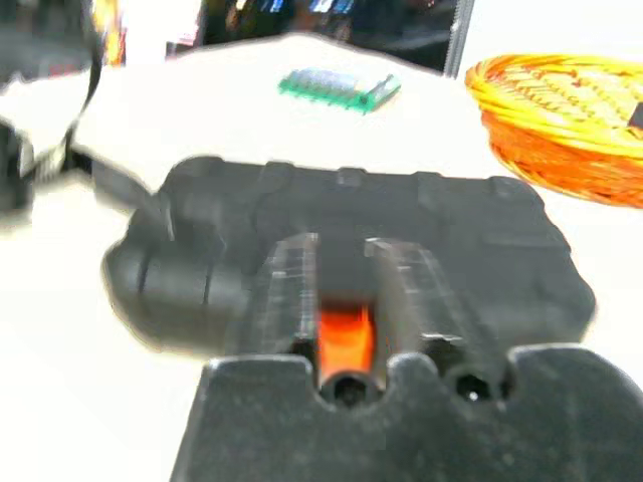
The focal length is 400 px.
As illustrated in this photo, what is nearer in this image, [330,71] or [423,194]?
[423,194]

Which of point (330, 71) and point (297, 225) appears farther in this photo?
point (330, 71)

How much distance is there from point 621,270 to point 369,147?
0.744 ft

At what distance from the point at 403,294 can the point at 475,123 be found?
1.376 feet

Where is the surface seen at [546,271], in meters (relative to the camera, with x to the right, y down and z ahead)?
(0.096, 0.014, 0.166)

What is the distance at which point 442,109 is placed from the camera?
47.4cm

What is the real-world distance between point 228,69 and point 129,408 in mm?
525

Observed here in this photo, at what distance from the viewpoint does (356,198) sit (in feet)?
0.673

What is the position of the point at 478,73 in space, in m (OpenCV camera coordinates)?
(0.161, -0.166, 0.396)

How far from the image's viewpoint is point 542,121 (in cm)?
28.2

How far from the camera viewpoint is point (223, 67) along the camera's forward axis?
592 mm

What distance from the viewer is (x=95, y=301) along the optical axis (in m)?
0.220

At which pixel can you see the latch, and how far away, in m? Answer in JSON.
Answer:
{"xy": [344, 336], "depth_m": 0.150}

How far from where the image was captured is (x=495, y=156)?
364mm

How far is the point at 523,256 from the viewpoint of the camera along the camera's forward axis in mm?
174

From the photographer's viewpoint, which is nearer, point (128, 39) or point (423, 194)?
point (423, 194)

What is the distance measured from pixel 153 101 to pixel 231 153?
0.575ft

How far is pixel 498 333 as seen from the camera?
0.145 m
